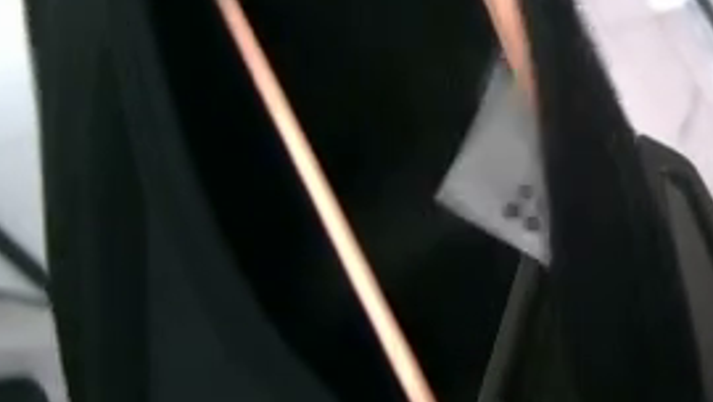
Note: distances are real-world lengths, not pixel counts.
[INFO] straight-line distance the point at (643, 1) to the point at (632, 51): 0.13 metres
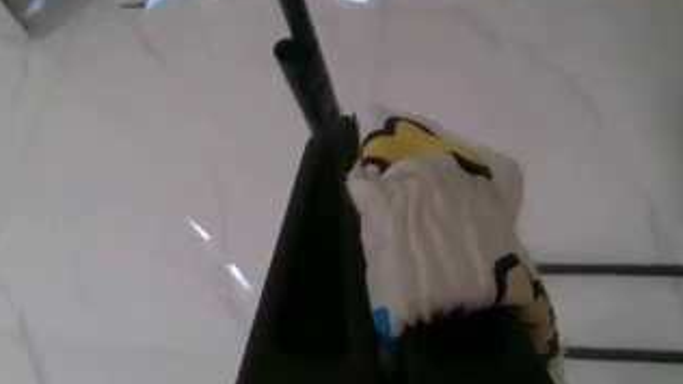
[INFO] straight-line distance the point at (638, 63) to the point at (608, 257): 0.42 metres
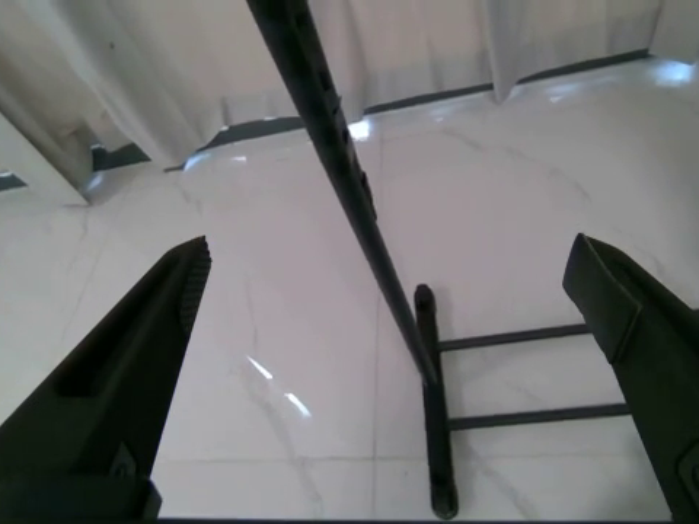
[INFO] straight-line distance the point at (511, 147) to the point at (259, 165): 0.68 metres
